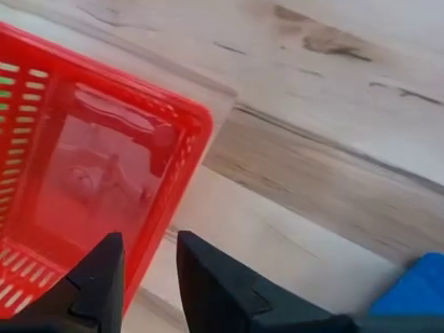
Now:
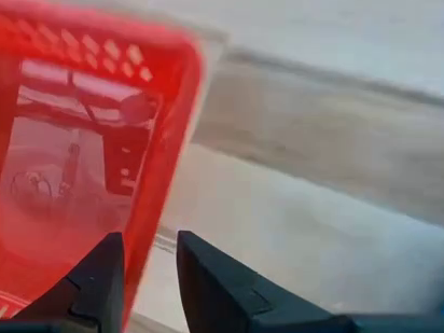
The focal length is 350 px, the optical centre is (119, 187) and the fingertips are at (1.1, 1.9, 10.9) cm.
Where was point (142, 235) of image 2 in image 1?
[155, 230]
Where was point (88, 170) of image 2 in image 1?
[122, 175]
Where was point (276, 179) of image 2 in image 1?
[260, 201]
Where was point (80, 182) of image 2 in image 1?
[114, 182]
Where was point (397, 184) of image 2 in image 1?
[345, 218]
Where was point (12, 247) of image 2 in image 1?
[53, 223]
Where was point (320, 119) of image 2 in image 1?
[295, 163]
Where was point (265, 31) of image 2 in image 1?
[264, 95]
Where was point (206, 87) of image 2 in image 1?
[215, 134]
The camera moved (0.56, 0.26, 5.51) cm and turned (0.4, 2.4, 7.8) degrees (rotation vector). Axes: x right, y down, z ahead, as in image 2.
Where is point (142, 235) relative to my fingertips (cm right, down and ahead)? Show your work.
Same point in image 1: (155, 230)
Lens distortion: small
Corrected for the turn = (155, 230) rotated by (-0.4, -2.4, -7.8) degrees = (146, 228)
Shift in y = 228 − 235 = -7 px, too small to triangulate
Depth ≈ 14.5 cm
Right of the camera = (x − centre x) × depth ÷ focal length = (142 − 119) × 14.5 ÷ 350 = 1.0 cm
Down from the camera = (y − centre y) × depth ÷ focal length = (235 − 187) × 14.5 ÷ 350 = 2.0 cm
From the fingertips = (right, down, depth) − fingertips = (1.0, 2.0, 14.5) − (1.1, 1.9, 10.9) = (-0.1, 0.1, 3.6) cm
Is that point where the fingertips would close? no
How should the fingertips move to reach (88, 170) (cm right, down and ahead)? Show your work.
Same point in image 1: (122, 175)
Lens distortion: small
Corrected for the turn = (122, 175) rotated by (-0.4, -2.4, -7.8) degrees = (106, 178)
Shift in x = 106 − 88 = 18 px
Pixels from centre = 106 − 119 = -13 px
Depth = (focal length × move right − pixels from centre × move ahead) ÷ shift = (350 × 0.56 − (-13) × 5.51) ÷ 18 = (196 − (-71.63)) ÷ 18 = 267.63 ÷ 18 = 14.9 cm
Right of the camera = (x − centre x) × depth ÷ focal length = (88 − 119) × 14.9 ÷ 350 = -1.3 cm
Down from the camera = (y − centre y) × depth ÷ focal length = (170 − 187) × 14.9 ÷ 350 = -0.7 cm
From the fingertips = (right, down, depth) − fingertips = (-1.3, -0.7, 14.9) − (1.1, 1.9, 10.9) = (-2.4, -2.6, 4.0) cm
Is that point where the fingertips would close? no
